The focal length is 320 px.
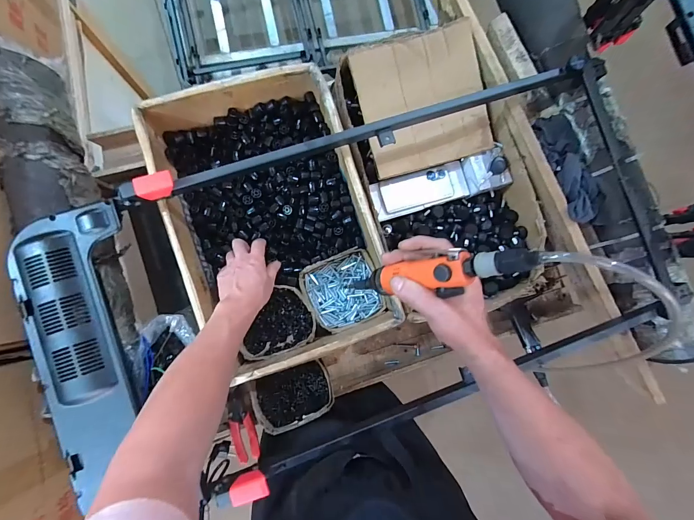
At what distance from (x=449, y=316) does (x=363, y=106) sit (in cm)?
49.3

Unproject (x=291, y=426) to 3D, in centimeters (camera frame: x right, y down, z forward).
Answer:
(-11.2, 33.6, 64.8)

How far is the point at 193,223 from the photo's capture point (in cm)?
65.9

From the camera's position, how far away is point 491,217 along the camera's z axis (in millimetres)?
741

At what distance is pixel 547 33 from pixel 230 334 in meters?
0.876

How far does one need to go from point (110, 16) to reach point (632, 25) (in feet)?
5.928

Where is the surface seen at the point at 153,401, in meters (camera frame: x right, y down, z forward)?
(-0.219, 0.161, 0.363)

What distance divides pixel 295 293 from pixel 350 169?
273mm

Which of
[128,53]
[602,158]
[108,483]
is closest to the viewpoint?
[108,483]

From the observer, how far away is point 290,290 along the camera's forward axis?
2.225ft

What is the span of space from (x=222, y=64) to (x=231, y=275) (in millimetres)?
1194

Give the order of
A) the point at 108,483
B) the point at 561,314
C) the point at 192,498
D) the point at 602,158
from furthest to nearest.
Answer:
the point at 561,314, the point at 602,158, the point at 192,498, the point at 108,483

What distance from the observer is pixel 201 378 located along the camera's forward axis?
399 millimetres

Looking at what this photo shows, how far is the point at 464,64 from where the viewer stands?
2.197 feet

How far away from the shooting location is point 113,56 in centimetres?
98.4

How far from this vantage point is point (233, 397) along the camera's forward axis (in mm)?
743

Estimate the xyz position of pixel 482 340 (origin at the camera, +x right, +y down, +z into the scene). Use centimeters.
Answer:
(15.6, 9.2, 36.8)

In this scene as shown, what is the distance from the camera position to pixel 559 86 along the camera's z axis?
678mm

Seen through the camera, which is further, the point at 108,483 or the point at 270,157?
the point at 270,157

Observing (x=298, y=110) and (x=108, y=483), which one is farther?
(x=298, y=110)

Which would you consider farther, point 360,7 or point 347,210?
point 360,7

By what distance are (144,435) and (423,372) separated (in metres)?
1.185

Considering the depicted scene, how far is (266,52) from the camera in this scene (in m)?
1.362
